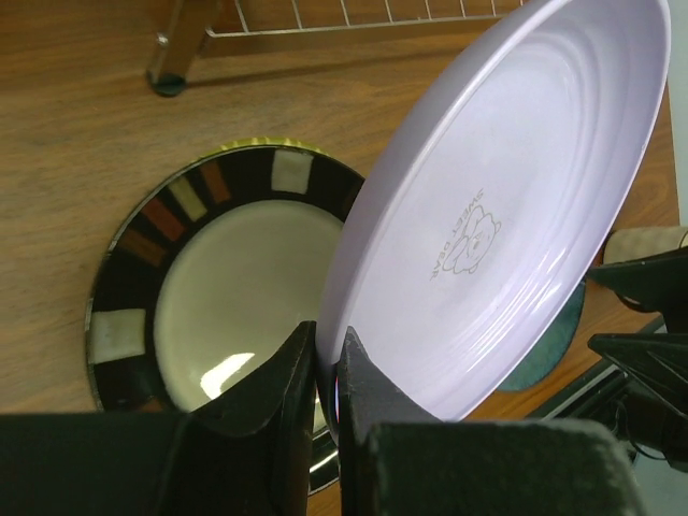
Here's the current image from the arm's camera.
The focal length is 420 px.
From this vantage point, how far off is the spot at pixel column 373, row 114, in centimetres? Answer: 35.6 centimetres or so.
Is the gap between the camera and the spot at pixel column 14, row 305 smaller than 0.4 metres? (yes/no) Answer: yes
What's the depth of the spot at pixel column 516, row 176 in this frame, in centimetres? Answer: Looks like 18.2 centimetres.
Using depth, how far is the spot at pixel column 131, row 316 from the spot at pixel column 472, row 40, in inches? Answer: About 15.3 inches.
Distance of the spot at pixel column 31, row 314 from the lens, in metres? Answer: About 0.246 metres from the camera.
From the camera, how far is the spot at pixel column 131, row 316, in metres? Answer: About 0.218 metres.
